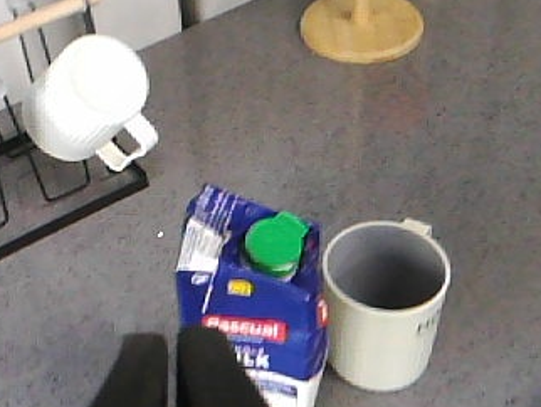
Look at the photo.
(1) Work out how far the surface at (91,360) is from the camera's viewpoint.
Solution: Around 63.4 centimeters.
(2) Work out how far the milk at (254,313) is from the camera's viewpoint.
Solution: Around 45.4 centimeters.
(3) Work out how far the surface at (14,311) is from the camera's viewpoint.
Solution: Around 66.7 centimeters.
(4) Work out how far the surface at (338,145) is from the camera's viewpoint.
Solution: Around 79.2 centimeters.
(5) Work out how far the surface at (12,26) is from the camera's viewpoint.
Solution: Around 64.4 centimeters.
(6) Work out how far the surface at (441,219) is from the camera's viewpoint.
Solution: Around 72.1 centimeters.
